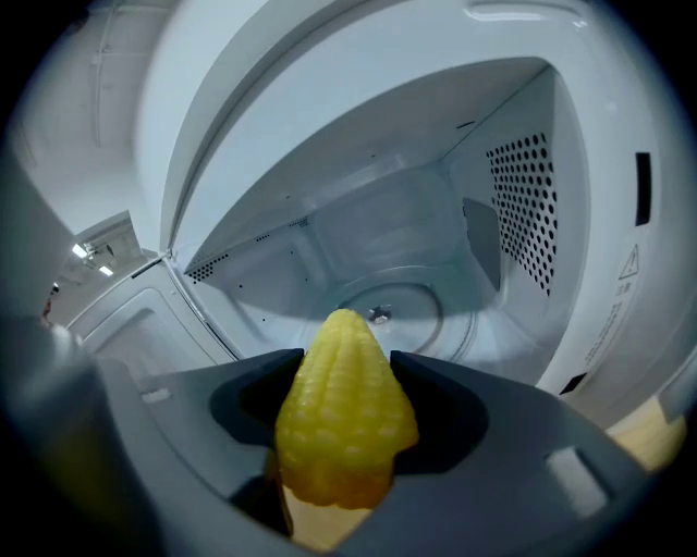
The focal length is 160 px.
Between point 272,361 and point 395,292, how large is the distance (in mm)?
240

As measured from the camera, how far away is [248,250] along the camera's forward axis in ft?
0.745

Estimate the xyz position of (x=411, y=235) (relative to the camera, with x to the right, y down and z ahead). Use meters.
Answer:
(0.116, -0.074, 0.289)

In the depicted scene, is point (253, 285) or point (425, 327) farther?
point (253, 285)

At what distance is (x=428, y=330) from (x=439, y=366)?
134 mm

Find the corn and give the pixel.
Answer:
[342,418]

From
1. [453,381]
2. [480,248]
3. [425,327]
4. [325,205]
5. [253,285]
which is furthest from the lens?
[325,205]

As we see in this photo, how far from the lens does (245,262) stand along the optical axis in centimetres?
22.6

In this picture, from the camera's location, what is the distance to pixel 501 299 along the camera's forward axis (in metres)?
0.107

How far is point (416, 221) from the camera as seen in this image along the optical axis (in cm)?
27.2

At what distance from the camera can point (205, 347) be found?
0.157 m

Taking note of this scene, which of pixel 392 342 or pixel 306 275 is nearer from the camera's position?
pixel 392 342

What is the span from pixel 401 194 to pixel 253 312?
31.0 cm

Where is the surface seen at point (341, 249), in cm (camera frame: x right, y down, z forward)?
(-1.6, -5.7, 36.0)

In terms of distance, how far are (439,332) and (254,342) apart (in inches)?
9.77

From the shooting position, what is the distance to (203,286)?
0.532 ft

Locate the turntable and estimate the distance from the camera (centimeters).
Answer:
[381,310], 25.2 centimeters

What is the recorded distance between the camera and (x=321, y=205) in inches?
11.83

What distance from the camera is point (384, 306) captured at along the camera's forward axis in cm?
25.8
